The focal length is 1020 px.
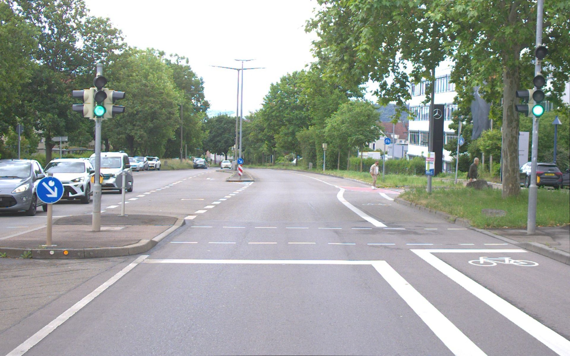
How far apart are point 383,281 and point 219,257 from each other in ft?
11.6

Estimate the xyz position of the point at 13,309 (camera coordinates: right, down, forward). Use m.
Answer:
(-2.71, 1.35, 10.23)

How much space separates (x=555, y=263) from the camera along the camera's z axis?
14.9 meters

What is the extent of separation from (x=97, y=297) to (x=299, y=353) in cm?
374

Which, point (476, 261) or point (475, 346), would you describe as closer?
point (475, 346)

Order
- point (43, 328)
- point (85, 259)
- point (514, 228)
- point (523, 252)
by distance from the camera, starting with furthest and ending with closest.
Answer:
point (514, 228) → point (523, 252) → point (85, 259) → point (43, 328)

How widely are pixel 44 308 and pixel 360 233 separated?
36.3 feet

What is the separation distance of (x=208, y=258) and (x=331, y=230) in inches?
242

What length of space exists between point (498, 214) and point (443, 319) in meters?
13.6

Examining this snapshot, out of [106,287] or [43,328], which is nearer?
[43,328]

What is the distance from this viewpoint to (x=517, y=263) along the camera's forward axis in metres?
14.8

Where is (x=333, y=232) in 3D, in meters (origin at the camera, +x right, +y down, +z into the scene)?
(1.02, 1.18, 20.70)

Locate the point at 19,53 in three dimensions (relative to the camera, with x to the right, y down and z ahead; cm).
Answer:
(-1236, -562, 4763)

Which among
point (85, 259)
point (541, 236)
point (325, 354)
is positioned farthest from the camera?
point (541, 236)

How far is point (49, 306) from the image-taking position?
1038 centimetres

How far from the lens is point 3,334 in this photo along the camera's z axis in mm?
8794

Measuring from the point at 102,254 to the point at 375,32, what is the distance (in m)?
10.8

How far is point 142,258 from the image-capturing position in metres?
15.2

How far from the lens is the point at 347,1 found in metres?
27.8

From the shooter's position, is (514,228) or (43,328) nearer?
(43,328)

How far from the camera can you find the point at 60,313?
392 inches

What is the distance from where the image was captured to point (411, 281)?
12.6 meters

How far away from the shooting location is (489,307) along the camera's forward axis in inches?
417
